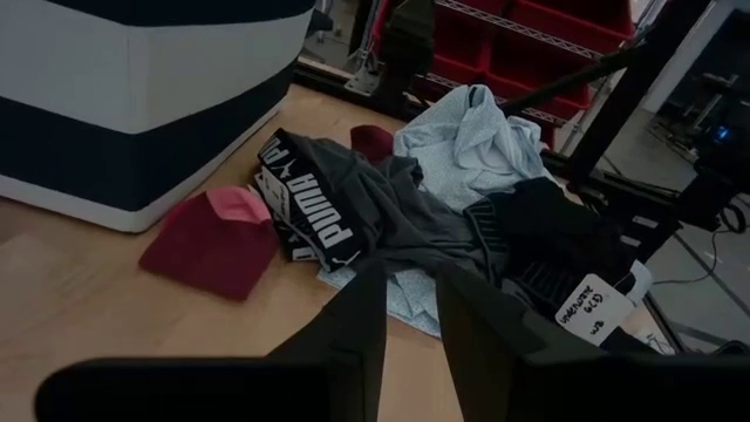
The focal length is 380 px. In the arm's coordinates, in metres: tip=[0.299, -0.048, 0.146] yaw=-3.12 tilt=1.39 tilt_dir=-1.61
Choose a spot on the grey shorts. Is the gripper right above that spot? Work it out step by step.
Grey shorts: pixel (350, 217)
Going straight down, the gripper lands: below the image
Offset right in the image: about -0.001 m
Offset up in the image: about 0.183 m
Image right, in the arm's axes = (cos(yaw), sin(yaw)) = (cos(-3.12), sin(-3.12)) = (-1.000, -0.022)
Image up, in the arm's axes = (-sin(yaw), cos(yaw)) = (0.022, -1.000)
Move = offset right * image right + offset up * image up = -0.001 * (-1.000, -0.022) + 0.183 * (0.022, -1.000) = (0.005, -0.183) m
New position = tip + move = (0.299, -0.048) + (0.005, -0.183) = (0.304, -0.231) m
Distance to move = sqrt(0.005^2 + (-0.183)^2) = 0.183 m
Lined up (within 0.02 m)? 0.183 >= 0.02, so no
